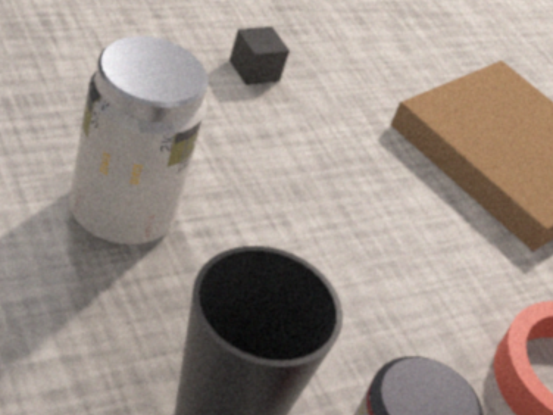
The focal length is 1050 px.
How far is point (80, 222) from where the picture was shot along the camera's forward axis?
65.2 centimetres

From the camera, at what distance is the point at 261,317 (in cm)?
55.4

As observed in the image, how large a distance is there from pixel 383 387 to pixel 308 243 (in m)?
0.251

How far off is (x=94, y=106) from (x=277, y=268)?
0.481 feet

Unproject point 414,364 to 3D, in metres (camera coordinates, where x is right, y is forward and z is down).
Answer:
(0.061, 0.468, 0.070)

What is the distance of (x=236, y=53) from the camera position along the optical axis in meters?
0.805

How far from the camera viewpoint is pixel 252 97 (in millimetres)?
792

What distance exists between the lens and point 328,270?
68.6cm

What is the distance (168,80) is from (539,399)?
0.286m

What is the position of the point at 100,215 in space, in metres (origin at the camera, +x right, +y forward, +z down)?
(-0.104, 0.637, 0.005)

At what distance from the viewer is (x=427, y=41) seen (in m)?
0.910

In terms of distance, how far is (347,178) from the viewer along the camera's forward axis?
2.475 feet

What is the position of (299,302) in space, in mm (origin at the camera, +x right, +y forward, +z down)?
(12, 538, 48)

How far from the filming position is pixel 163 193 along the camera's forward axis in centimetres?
62.9

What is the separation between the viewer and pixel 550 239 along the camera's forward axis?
2.486ft

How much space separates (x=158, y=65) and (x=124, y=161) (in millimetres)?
57
